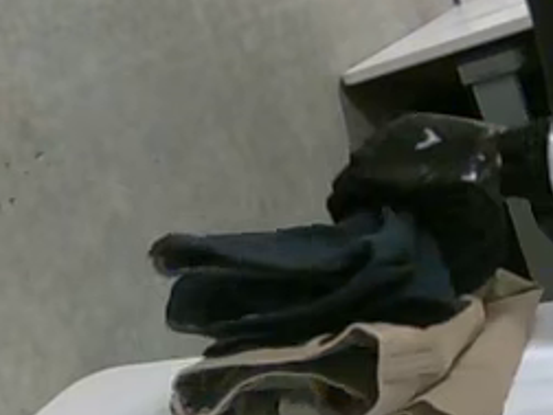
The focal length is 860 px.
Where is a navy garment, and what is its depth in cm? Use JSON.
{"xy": [286, 286], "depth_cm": 58.7}
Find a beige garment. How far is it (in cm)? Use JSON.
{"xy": [398, 385], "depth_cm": 50.7}
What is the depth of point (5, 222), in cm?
91.7
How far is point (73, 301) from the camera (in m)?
0.974
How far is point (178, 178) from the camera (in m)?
1.206
